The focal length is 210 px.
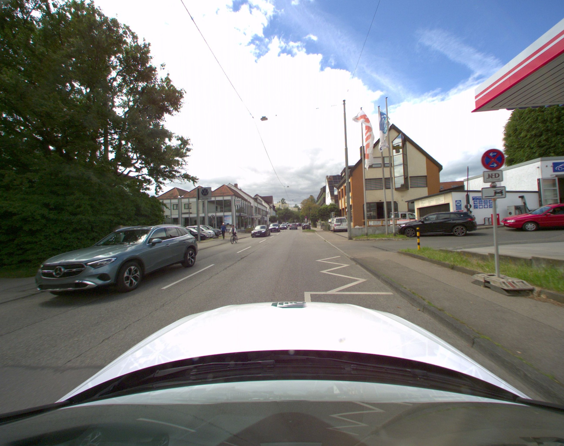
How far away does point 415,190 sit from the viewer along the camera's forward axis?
27.0m

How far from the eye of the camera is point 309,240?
18355mm

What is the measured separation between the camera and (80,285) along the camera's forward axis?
481 centimetres

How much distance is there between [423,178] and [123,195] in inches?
1217

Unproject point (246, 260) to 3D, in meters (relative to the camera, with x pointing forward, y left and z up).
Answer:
(8.81, 1.66, -1.61)

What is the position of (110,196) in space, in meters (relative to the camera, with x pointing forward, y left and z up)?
(10.30, 8.55, 1.19)

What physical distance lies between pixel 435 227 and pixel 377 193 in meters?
14.4

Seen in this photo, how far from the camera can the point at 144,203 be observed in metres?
11.1

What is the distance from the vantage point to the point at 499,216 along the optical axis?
596 inches

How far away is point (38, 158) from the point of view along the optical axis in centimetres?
925

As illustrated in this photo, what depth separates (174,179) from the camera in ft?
46.0

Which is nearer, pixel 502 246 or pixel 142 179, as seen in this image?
pixel 502 246

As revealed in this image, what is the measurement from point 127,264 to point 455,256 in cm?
898

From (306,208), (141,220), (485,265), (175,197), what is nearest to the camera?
(485,265)

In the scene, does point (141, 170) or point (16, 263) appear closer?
point (16, 263)

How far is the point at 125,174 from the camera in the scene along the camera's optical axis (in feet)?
39.4

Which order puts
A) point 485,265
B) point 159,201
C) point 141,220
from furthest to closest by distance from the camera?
point 159,201 → point 141,220 → point 485,265

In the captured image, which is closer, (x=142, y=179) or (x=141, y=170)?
(x=141, y=170)

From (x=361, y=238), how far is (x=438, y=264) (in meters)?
9.71

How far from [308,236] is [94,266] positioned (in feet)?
66.4

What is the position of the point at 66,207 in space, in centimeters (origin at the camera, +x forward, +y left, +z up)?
(874, 909, 56)

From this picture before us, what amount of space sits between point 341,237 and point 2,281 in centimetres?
1885

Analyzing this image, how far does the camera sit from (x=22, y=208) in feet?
23.8
